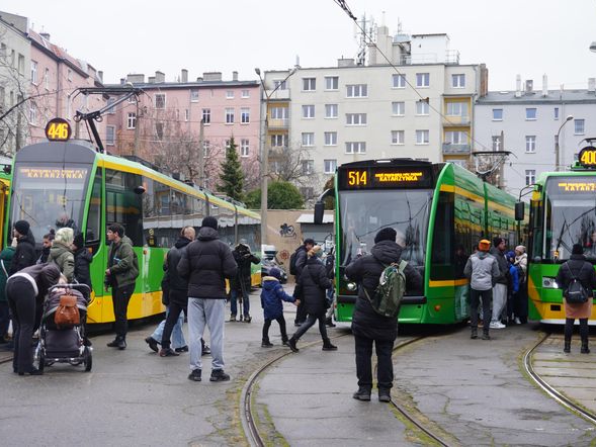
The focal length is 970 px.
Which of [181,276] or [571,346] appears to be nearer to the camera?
[181,276]

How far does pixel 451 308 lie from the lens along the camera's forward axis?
18.1 meters

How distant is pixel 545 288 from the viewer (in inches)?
720

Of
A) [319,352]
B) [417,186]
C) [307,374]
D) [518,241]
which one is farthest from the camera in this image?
[518,241]

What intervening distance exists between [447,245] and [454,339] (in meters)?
1.70

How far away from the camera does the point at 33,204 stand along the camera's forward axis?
16.3 metres

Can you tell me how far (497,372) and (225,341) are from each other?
5.41 m

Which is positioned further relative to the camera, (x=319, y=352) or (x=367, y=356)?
(x=319, y=352)

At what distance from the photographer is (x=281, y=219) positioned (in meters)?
49.6

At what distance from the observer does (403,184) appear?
690 inches

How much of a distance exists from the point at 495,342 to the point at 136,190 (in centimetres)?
712

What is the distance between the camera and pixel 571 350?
15894mm

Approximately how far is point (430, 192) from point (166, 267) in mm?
5395

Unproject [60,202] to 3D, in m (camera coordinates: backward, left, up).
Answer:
(-16.24, 3.97, 0.35)

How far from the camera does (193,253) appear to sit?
11.2 metres

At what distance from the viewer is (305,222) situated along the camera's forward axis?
48.7 m

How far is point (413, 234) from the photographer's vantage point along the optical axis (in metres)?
17.2

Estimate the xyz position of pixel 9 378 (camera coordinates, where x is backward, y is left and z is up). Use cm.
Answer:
(-1095, 325, -175)

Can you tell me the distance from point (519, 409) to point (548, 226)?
9.49 m

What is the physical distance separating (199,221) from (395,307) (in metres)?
15.3

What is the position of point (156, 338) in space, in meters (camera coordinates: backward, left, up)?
(-13.78, 2.01, -1.63)

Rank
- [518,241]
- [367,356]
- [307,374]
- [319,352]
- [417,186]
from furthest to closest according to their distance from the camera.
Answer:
[518,241] > [417,186] > [319,352] > [307,374] > [367,356]
